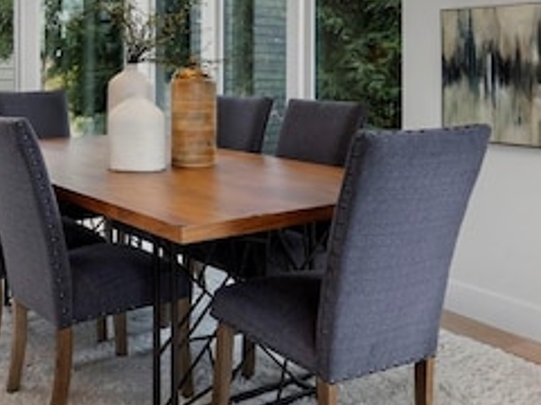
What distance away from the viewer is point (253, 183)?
8.19ft

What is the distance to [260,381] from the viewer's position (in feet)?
9.21

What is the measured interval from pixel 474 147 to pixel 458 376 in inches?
46.9

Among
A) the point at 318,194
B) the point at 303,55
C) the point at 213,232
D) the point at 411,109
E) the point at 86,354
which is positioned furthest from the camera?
the point at 303,55

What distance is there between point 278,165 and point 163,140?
0.48 m

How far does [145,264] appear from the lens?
2.53 m

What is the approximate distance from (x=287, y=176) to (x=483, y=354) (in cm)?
112

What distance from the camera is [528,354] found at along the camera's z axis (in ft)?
10.5

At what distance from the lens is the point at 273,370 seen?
292 cm

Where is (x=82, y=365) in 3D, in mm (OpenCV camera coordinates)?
(-710, 600, 2921)

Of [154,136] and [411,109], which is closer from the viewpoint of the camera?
[154,136]

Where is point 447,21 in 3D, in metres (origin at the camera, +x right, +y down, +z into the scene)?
(0.80, -0.83, 3.42)

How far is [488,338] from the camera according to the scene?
11.0 ft

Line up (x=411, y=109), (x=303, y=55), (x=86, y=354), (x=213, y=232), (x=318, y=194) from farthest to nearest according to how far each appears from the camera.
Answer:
(x=303, y=55) > (x=411, y=109) > (x=86, y=354) > (x=318, y=194) > (x=213, y=232)

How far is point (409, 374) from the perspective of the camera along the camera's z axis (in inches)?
113

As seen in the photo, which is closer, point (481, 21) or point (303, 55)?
point (481, 21)

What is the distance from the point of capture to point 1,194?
2.36m

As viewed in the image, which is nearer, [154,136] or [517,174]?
[154,136]

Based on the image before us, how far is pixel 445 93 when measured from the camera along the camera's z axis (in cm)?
350

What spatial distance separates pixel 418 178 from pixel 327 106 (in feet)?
4.42

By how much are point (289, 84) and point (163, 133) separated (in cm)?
206

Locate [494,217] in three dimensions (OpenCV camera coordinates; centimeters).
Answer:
(99, 5, 347)

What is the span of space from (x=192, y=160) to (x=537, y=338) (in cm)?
165
